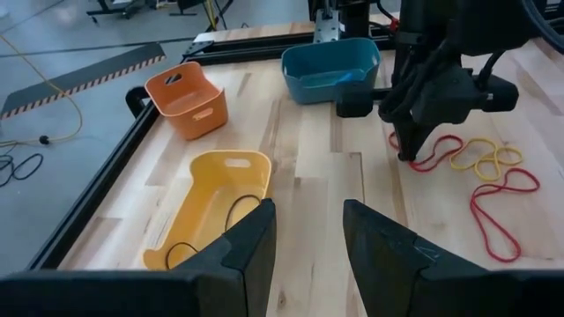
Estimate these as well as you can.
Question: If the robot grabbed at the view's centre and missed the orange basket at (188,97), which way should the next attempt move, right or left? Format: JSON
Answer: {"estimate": "left"}

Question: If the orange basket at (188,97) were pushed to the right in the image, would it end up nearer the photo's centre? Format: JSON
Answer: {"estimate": "yes"}

